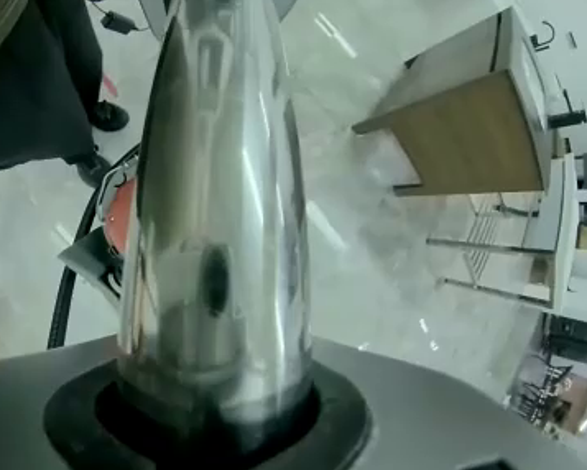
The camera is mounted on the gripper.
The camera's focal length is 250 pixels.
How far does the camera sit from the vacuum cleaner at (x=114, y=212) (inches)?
Roughly 15.7 inches.

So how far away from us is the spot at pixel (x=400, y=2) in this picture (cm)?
Around 138.5 centimetres.

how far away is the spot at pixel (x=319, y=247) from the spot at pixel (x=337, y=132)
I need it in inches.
About 21.5 inches.

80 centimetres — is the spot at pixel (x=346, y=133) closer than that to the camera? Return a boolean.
False

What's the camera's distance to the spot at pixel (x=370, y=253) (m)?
1.346 metres from the camera.

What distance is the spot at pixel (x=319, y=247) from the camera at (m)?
It's about 1.178 metres away.

